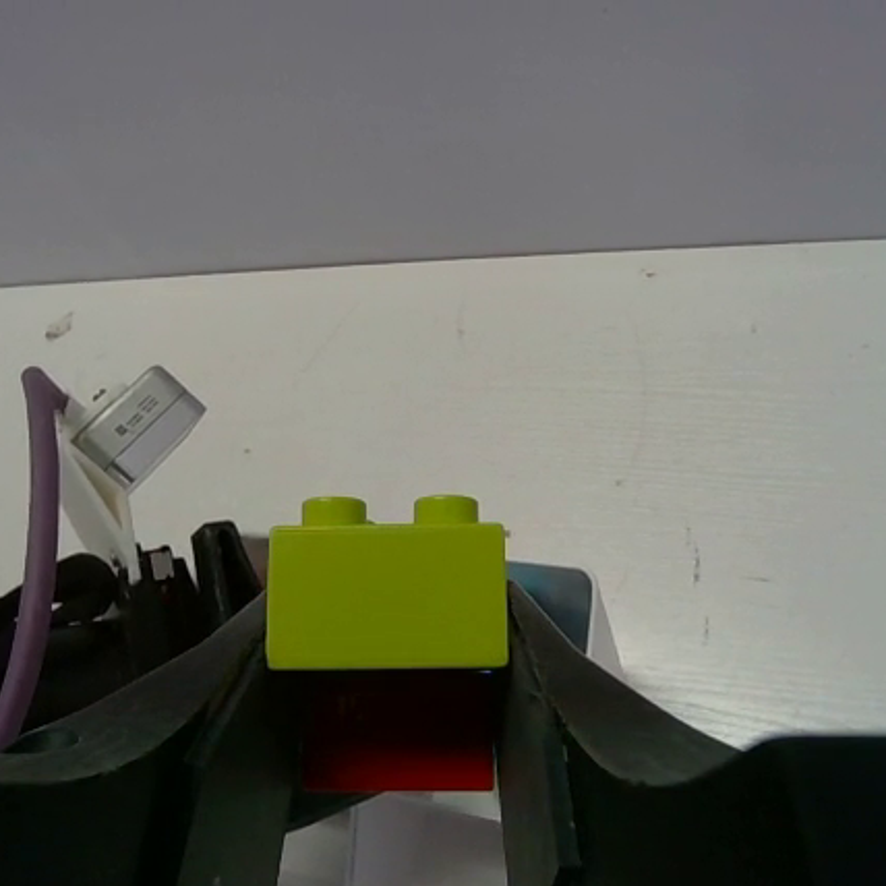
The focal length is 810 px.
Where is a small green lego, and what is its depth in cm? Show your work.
Position in the image: (367, 595)
Endpoints: (267, 584), (507, 581)
Size in pixels = sqrt((507 - 267)^2 + (584 - 581)^2) = 240 px
Actual size ≈ 3.2 cm
Depth = focal length * actual size / size in pixels = 810 * 3.2 / 240 = 10.8 cm
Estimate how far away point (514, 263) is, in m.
0.582
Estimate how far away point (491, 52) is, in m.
0.444
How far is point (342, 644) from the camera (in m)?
0.106
